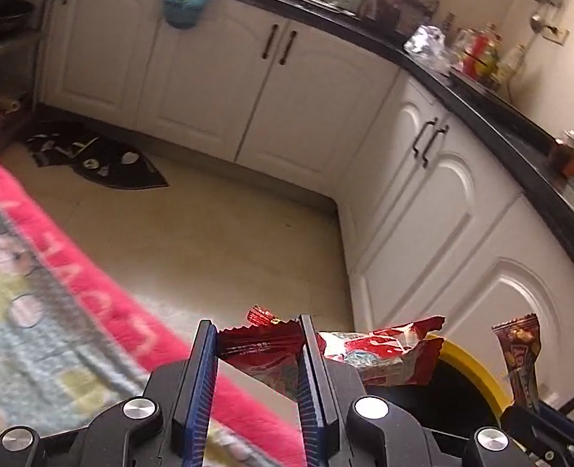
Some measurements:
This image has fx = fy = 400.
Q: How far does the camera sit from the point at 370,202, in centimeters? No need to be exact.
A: approx. 123cm
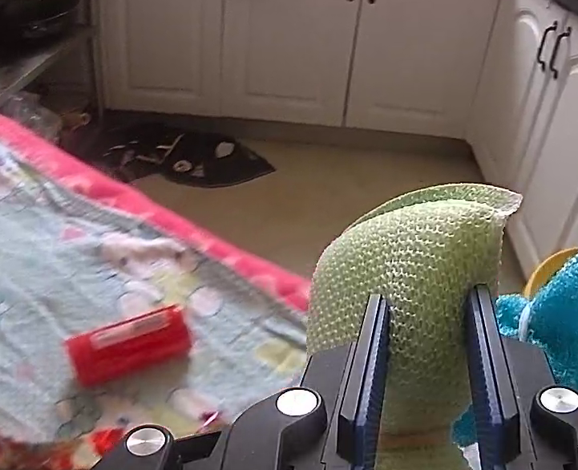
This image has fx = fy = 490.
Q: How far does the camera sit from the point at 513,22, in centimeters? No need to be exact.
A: approx. 115cm
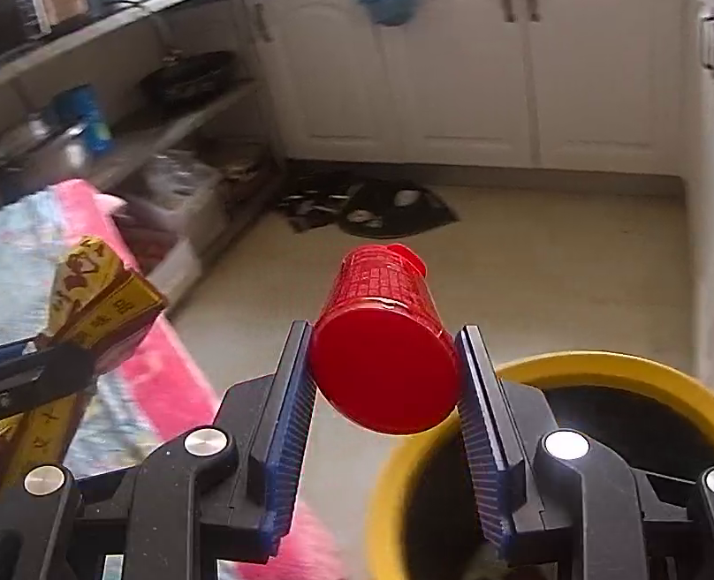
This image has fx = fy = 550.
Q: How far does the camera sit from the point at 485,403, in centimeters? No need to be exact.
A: approx. 9cm
